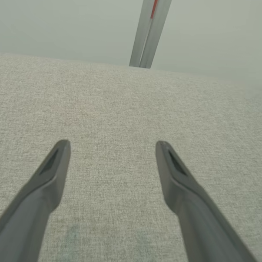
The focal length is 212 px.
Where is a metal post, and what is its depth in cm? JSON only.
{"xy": [150, 25], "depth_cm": 62.1}
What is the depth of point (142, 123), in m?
0.24
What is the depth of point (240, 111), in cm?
30.3
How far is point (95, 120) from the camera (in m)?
0.23
